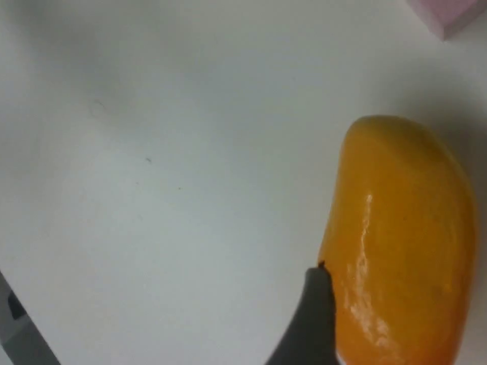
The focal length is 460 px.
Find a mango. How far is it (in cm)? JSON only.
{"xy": [400, 238], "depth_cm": 16.9}
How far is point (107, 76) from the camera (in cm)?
29.4
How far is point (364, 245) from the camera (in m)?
0.17
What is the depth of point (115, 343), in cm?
30.6
